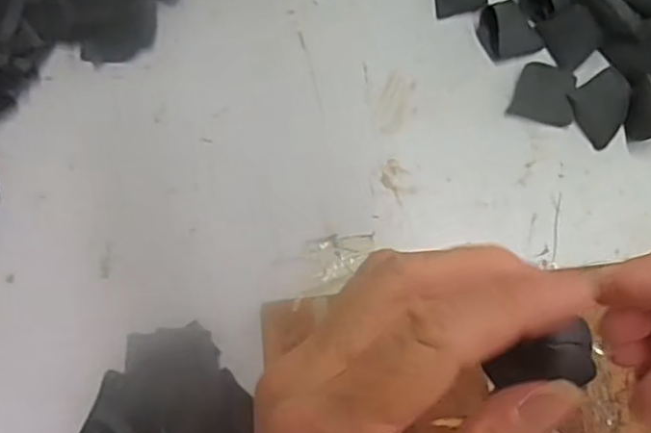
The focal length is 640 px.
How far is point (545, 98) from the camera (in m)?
0.427
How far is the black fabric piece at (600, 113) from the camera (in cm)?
41.5
